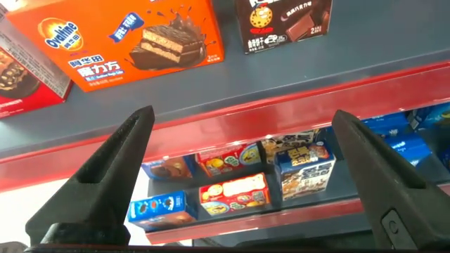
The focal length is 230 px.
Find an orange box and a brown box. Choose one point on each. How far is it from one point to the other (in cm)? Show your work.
Orange box: at (148, 42), depth ≈ 22.4 cm
Brown box: at (288, 24), depth ≈ 22.6 cm
Gap across the image ≈ 14.0 cm
Depth gap = 22.6 - 22.4 = 0.2 cm
Distance = √(gap across the image² + depth gap²) = √(14.0² + 0.2²) = 14.0 cm
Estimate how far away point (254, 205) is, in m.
0.536
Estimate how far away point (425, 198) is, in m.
0.070
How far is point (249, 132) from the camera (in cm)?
23.0
